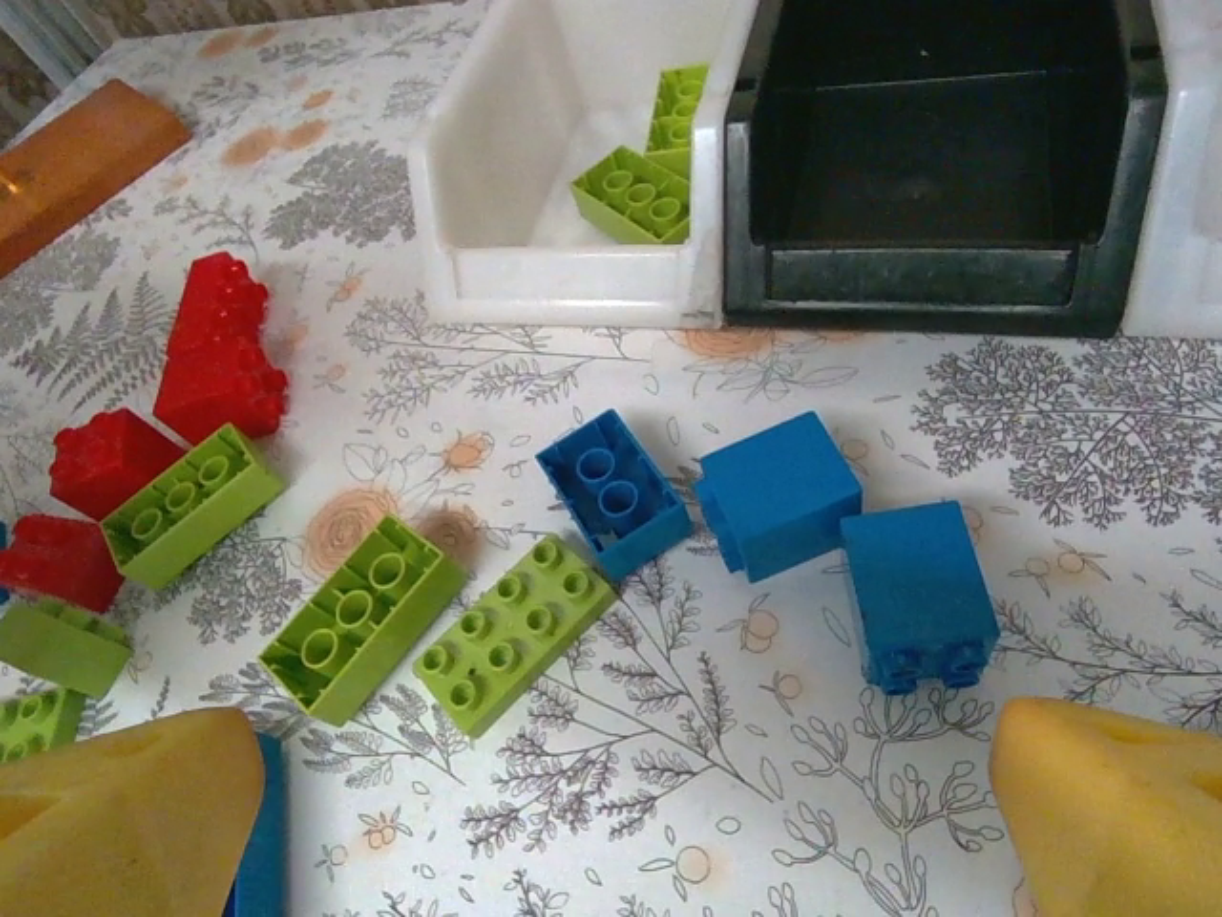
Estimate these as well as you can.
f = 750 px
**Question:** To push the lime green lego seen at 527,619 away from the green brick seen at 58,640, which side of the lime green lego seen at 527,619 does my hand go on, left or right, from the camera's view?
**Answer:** left

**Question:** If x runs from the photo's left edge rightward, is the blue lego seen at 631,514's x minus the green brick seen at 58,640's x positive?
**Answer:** yes

